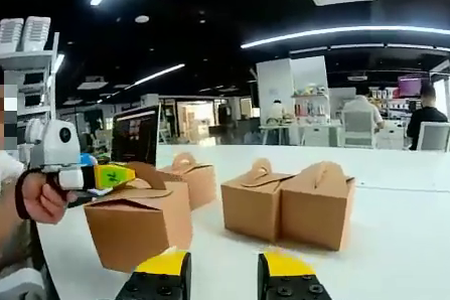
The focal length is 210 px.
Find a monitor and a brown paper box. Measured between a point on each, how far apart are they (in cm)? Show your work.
Monitor: pixel (135, 130), depth ≈ 78.3 cm
Brown paper box: pixel (250, 195), depth ≈ 30.2 cm
Offset in the image plane ≈ 41.9 cm
Depth offset = 78.3 - 30.2 = 48.1 cm
Total distance = sqrt(offset in the image plane^2 + depth offset^2) = sqrt(41.9^2 + 48.1^2) = 63.8 cm
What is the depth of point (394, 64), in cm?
389.3
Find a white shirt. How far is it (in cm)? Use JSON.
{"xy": [358, 103], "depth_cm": 227.7}
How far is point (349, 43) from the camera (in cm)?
369.7
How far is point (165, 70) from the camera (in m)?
4.689
